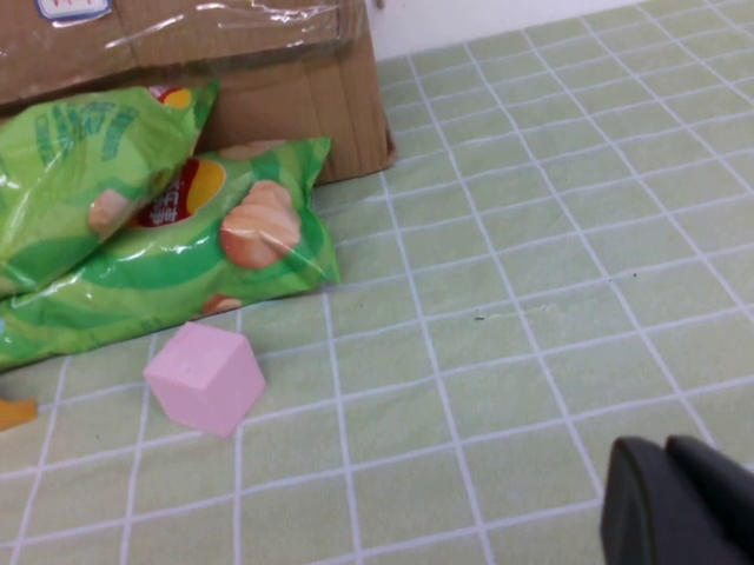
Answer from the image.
<question>What would you say the width of the pink cube is? No need to be exact.</question>
<answer>49mm</answer>
<question>How far is the pink cube from me, looking through this camera? No need to be exact.</question>
<answer>312mm</answer>
